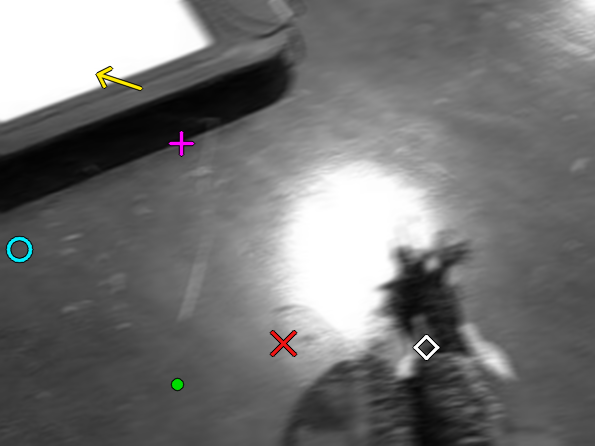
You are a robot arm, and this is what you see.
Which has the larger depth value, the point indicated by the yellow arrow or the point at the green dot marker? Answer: point indicated by the yellow arrow
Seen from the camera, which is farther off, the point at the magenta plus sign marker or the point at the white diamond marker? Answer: point at the magenta plus sign marker
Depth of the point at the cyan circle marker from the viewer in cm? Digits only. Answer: 13.6
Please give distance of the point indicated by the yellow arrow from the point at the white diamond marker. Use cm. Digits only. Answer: 8.0
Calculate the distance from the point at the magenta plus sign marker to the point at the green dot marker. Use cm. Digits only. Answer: 4.9
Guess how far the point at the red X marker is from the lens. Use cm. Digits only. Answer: 12.3
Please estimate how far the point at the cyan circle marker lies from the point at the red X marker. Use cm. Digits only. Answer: 5.0
